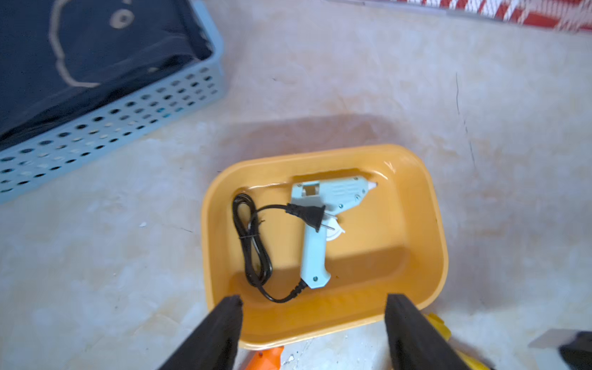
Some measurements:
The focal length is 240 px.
how much further back is the spot at [121, 281] compared to the spot at [124, 7]
0.055 m
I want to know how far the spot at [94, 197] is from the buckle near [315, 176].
not in the image
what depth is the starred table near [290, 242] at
not in the image
Depth of the spot at [34, 9] from the viewer?
0.227 m
Give me the range from the camera to the table near [374, 73].
0.339 m
